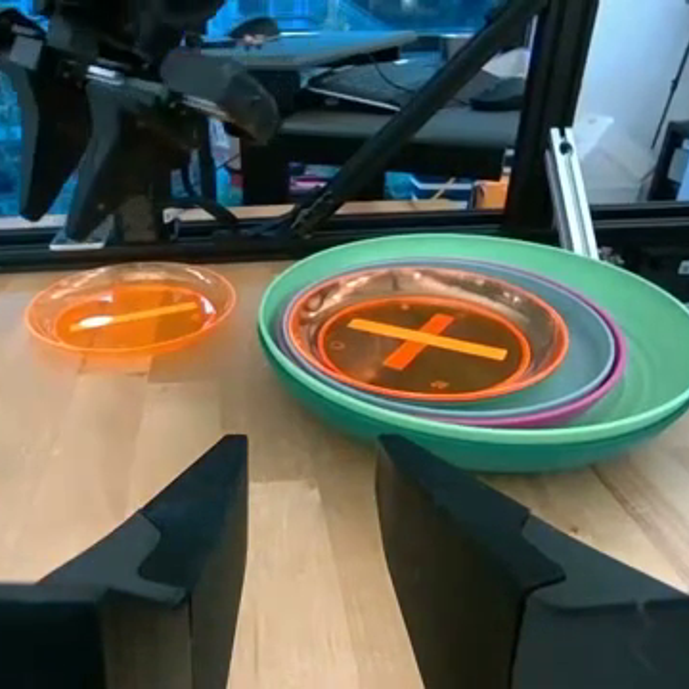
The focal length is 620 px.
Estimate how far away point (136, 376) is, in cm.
40.2
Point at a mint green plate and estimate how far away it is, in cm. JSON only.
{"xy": [653, 395], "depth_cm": 30.2}
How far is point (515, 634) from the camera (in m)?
0.06
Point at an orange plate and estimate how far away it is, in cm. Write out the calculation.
Pixel: (138, 309)
Edges: (27, 309), (230, 309)
Apparent span = 230 - 27 = 203 px
Actual span ≈ 15.8 cm
Distance from the camera = focal length · actual span / apparent span = 620 · 15.8 / 203 = 48.3 cm
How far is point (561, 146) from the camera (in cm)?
51.9
